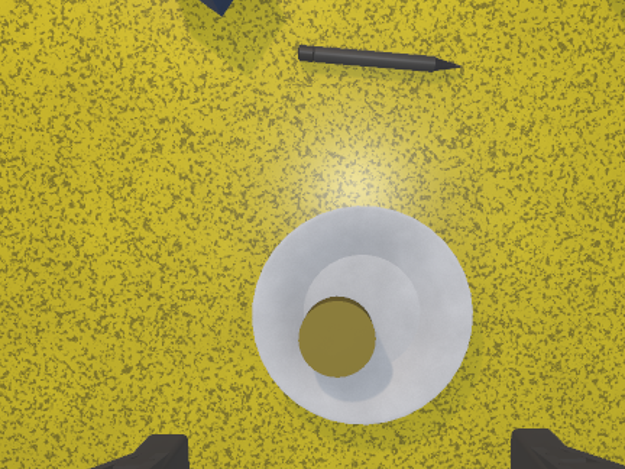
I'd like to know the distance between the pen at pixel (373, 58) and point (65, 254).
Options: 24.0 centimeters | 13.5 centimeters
24.0 centimeters
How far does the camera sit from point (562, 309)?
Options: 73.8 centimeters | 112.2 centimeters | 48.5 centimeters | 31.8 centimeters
31.8 centimeters
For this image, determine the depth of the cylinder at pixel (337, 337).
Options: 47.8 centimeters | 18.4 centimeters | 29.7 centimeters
29.7 centimeters
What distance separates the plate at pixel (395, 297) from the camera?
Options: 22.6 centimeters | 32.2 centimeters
32.2 centimeters
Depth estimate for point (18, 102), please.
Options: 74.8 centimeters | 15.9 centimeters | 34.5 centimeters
34.5 centimeters
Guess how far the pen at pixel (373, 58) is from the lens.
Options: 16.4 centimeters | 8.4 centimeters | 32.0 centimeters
32.0 centimeters
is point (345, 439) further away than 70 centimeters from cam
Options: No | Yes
No
